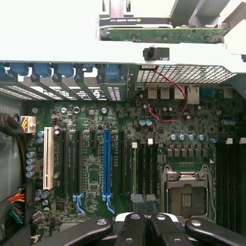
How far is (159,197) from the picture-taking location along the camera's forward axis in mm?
290

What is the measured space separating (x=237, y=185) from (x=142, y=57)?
9.89 inches

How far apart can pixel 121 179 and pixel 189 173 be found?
0.328 feet

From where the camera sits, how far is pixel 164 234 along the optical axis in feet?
0.259

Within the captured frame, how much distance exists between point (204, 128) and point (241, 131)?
0.058 meters

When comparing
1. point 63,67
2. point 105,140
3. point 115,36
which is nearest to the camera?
point 63,67

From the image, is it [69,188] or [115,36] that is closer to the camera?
[115,36]

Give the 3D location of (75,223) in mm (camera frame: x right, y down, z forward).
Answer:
(-68, 145, 291)

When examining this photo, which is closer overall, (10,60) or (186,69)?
(10,60)

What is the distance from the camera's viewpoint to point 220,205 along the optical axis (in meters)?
0.288

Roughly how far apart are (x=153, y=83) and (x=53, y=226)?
0.248 metres

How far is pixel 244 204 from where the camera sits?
0.289 m

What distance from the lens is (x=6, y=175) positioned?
26.3cm

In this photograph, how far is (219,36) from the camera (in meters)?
0.251

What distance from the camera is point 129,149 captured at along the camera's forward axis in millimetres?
297

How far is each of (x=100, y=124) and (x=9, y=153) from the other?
0.124 metres

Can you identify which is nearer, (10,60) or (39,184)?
(10,60)

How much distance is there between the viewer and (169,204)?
28.9 cm

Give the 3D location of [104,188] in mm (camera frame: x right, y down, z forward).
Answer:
(-26, 93, 285)

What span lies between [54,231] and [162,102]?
0.808 ft

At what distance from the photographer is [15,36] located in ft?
1.042

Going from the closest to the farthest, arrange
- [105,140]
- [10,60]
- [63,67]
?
[10,60] < [63,67] < [105,140]

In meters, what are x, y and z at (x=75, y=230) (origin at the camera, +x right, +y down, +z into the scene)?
(-0.020, 0.044, 0.082)
